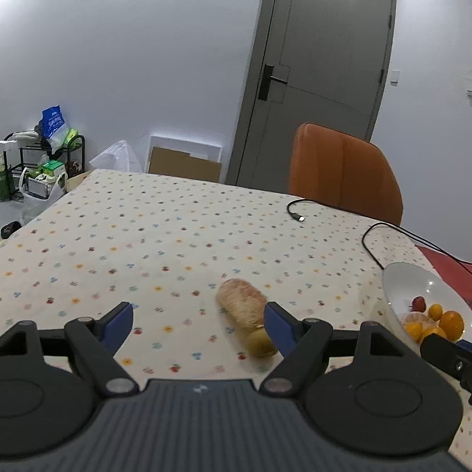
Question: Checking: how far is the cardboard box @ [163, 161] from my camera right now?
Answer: That's 160.1 cm.

